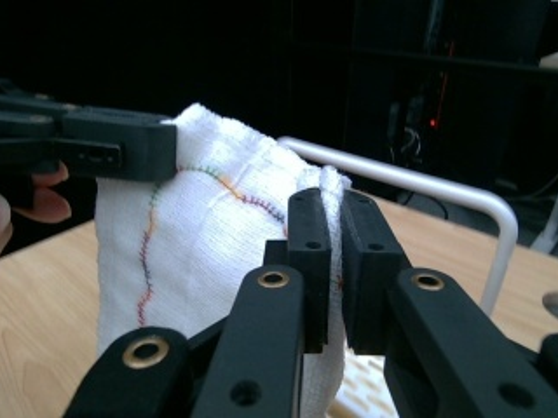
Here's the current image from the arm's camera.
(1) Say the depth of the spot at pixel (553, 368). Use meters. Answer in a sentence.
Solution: From where the picture was taken, the spot at pixel (553, 368) is about 0.051 m away.
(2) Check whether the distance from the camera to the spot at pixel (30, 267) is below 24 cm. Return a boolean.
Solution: false
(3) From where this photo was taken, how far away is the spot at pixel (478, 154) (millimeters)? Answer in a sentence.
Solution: Measured from the camera, the spot at pixel (478, 154) is 1586 mm away.
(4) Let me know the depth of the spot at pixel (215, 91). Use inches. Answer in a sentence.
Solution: Measured from the camera, the spot at pixel (215, 91) is 55.9 in away.
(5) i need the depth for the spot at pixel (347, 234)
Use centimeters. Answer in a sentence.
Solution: The spot at pixel (347, 234) lies at roughly 8.9 cm from the camera.
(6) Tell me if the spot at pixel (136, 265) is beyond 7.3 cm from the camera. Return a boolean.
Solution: true
